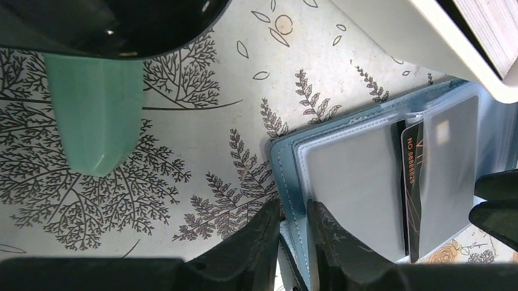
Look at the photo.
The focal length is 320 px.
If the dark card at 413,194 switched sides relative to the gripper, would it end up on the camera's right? No.
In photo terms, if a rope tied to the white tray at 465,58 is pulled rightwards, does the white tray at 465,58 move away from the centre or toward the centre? Away from the centre.
